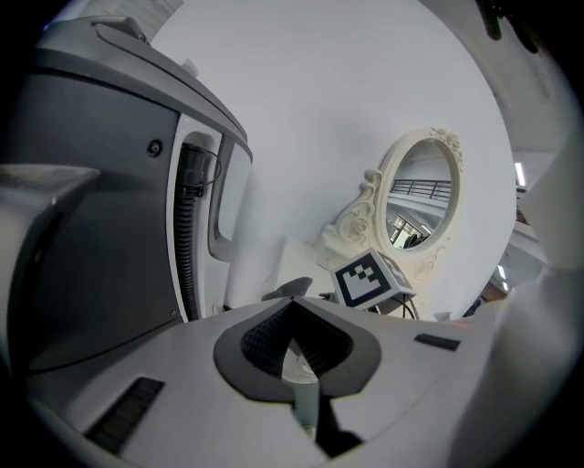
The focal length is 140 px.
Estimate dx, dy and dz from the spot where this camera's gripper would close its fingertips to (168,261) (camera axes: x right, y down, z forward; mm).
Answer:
(-154, -19, 20)

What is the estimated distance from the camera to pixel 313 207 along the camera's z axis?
572 millimetres

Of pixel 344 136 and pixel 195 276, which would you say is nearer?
pixel 195 276

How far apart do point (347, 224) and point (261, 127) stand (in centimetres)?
53.2

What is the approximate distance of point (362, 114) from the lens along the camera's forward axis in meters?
0.416

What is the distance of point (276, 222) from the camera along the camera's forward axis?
0.608 meters

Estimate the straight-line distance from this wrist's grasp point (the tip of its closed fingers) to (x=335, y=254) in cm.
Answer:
38.7

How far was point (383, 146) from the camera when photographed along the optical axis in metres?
0.455

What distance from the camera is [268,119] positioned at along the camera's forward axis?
0.459 metres

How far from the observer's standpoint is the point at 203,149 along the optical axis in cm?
12.3

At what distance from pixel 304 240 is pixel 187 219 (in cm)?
51.5

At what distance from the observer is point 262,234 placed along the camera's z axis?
0.634 meters

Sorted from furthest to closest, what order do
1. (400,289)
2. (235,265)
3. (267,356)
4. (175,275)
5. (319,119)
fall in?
(235,265)
(319,119)
(175,275)
(400,289)
(267,356)

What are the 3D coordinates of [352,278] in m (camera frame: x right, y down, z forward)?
(0.071, 0.053, 0.147)

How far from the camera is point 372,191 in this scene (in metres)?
0.490

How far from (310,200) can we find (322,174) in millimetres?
119

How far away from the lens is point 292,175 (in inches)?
21.09

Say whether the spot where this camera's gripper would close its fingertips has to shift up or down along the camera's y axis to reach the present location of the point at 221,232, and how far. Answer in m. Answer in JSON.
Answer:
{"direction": "up", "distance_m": 0.054}

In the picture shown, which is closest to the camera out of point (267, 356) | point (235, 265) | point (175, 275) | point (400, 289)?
point (267, 356)

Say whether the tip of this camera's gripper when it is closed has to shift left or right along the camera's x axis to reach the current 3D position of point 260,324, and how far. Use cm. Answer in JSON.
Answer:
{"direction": "left", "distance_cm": 2.5}

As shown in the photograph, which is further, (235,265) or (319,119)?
(235,265)

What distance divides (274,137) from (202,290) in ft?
1.869

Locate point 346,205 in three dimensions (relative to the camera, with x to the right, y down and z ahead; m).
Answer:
(0.234, -0.117, 0.555)

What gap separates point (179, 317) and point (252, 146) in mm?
602

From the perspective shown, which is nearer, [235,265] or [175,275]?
[175,275]

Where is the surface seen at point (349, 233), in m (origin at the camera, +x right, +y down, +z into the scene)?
(0.247, 0.004, 0.553)

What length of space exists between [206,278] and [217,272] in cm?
7.4
